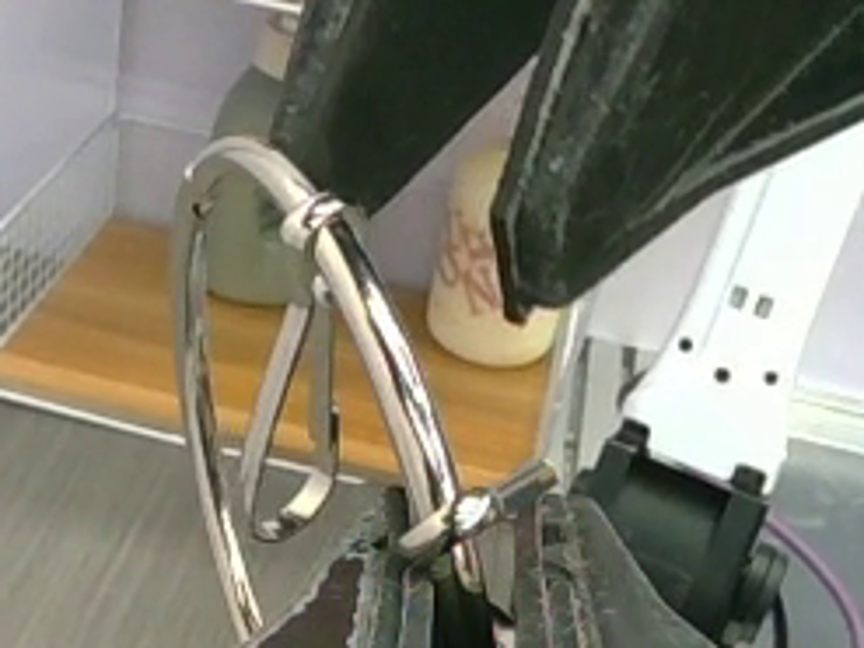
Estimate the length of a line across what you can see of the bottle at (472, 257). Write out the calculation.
Actual span ~ 10.5 cm
Endpoints: (451, 191), (506, 364)
Span in pixels = sqrt((506 - 451)**2 + (364 - 191)**2) = 182 px
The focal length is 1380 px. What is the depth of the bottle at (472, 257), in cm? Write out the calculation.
Depth = focal length * actual span / span in pixels = 1380 * 10.5 / 182 = 79.6 cm
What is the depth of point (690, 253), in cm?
83.6
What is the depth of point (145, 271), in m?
0.812
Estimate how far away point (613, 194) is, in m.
0.130
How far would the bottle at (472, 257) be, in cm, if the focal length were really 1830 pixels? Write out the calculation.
Depth = focal length * actual span / span in pixels = 1830 * 10.5 / 182 = 105.6 cm
